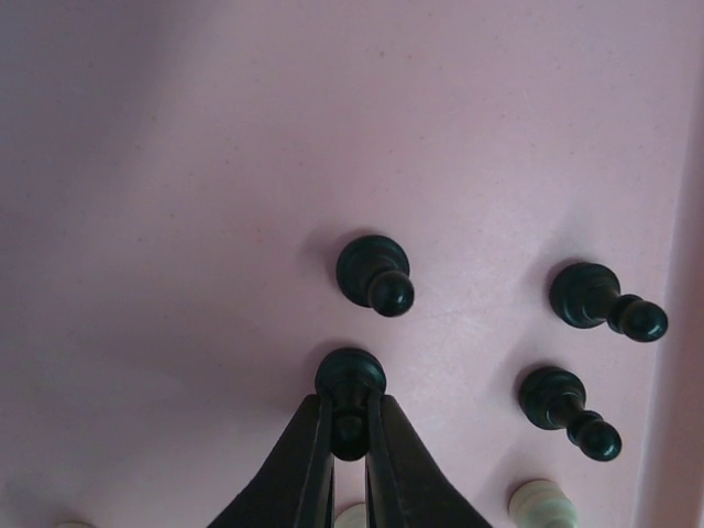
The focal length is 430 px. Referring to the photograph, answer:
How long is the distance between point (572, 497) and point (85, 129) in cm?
14.7

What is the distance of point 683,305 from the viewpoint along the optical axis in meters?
0.105

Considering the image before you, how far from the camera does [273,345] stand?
0.096 meters

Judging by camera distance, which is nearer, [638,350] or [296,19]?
[296,19]

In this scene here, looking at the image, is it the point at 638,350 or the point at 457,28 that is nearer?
the point at 457,28

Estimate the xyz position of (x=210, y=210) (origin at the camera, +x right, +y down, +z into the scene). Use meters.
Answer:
(-0.028, -0.011, 0.088)

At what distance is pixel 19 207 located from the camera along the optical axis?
83 mm

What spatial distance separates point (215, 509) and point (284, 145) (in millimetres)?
87

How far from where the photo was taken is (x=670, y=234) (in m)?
0.102

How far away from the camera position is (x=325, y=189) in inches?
3.54

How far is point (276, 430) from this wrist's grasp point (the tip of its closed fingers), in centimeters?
1.9

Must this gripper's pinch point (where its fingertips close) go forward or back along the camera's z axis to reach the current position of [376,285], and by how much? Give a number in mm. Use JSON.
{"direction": "back", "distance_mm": 21}

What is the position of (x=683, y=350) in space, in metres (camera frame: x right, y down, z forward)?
(0.084, 0.021, 0.107)

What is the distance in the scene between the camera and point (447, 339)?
3.98 inches

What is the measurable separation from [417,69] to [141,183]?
0.060 m

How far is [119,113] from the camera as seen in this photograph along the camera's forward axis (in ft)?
0.269

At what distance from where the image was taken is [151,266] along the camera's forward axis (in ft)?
0.292

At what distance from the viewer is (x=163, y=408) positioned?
0.316 ft

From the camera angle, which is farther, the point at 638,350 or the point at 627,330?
the point at 638,350

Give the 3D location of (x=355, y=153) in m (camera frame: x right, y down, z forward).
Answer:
(0.002, -0.023, 0.089)

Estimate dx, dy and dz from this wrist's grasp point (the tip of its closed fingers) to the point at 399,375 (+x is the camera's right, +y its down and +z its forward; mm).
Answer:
(12, -9, 6)

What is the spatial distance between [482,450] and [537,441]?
0.049 ft

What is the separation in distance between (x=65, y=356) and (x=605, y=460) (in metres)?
0.114

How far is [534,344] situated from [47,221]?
11.0 cm

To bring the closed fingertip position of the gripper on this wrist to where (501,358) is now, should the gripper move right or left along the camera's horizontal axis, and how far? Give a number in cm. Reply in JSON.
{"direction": "right", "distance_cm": 3.6}
